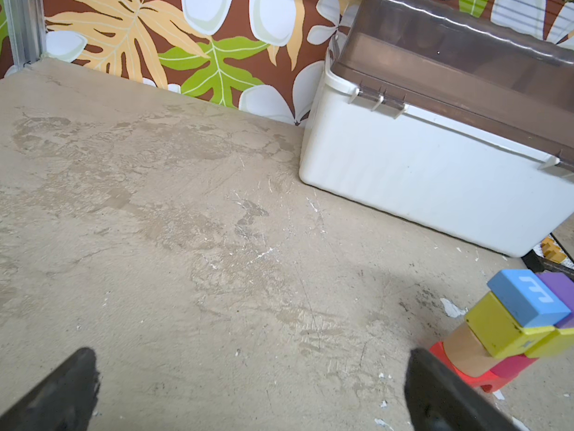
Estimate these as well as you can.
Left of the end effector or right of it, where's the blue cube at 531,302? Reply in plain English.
I'm going with right.
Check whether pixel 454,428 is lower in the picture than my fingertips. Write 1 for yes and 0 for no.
1.
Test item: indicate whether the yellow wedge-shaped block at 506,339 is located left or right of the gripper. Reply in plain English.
My answer: right.
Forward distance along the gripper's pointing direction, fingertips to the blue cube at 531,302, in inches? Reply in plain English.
Approx. 3.0 inches.
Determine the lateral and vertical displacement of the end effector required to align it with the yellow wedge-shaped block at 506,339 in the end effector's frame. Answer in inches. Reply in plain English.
It's 6.4 inches right and 3.2 inches down in the gripper's frame.
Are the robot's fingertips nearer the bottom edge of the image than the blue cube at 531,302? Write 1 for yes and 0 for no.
1.
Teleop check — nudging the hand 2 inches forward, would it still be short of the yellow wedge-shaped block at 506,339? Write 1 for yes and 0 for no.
1
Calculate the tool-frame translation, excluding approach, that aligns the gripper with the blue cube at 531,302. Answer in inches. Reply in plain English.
The alignment correction needed for the blue cube at 531,302 in gripper coordinates is 6.6 inches right and 2.1 inches down.
